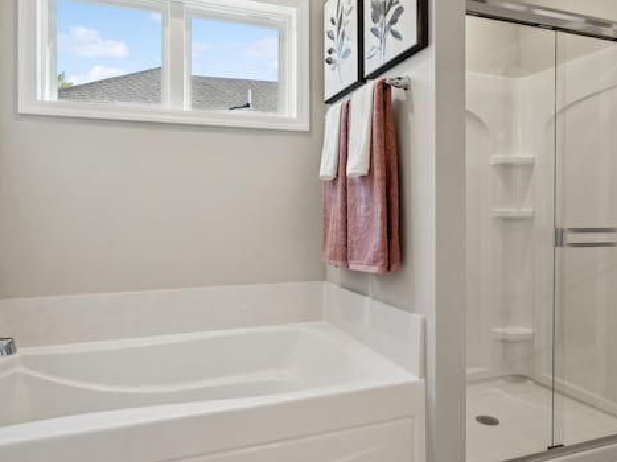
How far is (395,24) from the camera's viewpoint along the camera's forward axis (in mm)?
1668

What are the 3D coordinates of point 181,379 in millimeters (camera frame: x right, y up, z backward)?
(-599, -699, -2113)

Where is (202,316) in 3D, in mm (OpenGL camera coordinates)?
(-538, -430, -2262)

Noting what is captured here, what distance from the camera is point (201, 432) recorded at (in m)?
1.31

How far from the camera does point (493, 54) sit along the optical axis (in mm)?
2105

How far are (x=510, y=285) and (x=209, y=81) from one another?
1.93m

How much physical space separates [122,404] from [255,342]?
25.7 inches

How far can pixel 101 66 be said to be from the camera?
219 centimetres

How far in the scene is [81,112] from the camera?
6.65 ft

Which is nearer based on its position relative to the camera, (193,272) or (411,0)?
(411,0)

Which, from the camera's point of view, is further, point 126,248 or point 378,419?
point 126,248

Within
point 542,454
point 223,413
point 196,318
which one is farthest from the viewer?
point 196,318

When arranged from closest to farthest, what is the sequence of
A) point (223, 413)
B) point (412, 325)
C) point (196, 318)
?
point (223, 413), point (412, 325), point (196, 318)

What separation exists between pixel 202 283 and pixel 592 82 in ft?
7.18

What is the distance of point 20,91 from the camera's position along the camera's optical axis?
1.94 m

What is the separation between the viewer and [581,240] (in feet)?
7.09

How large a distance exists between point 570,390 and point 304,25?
2311mm

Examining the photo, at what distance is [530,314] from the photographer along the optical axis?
228 centimetres

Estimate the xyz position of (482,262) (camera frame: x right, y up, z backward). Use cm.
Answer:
(89, -16, -225)

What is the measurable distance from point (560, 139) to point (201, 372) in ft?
6.92

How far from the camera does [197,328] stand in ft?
7.40

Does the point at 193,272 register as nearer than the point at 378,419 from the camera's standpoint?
No

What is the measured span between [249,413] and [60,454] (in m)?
0.51
